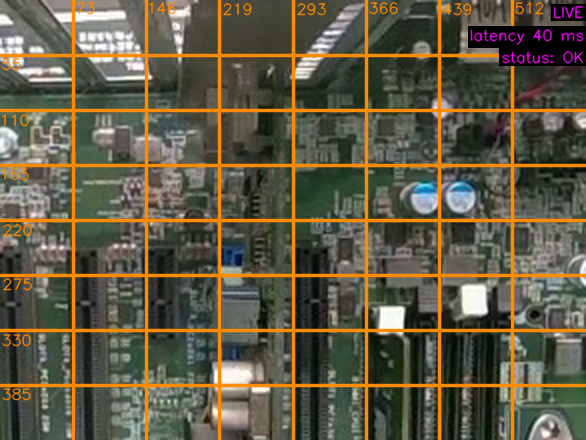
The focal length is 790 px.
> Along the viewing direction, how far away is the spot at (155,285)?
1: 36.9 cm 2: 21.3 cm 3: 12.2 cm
2: 21.3 cm
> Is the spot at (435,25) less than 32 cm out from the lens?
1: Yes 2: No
1: Yes
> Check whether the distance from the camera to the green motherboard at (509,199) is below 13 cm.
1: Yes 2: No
2: No
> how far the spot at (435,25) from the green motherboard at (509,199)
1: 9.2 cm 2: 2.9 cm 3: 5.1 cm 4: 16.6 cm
3: 5.1 cm
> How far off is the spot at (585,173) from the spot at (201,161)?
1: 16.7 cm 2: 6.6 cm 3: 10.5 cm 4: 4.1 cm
3: 10.5 cm
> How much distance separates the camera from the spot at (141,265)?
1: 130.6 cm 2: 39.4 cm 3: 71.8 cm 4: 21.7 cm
4: 21.7 cm
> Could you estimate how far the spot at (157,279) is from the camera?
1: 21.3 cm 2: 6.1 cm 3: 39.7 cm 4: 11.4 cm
1: 21.3 cm
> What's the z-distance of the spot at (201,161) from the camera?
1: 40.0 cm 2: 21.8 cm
2: 21.8 cm
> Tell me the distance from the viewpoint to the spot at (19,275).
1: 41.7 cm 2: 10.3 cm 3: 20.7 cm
3: 20.7 cm
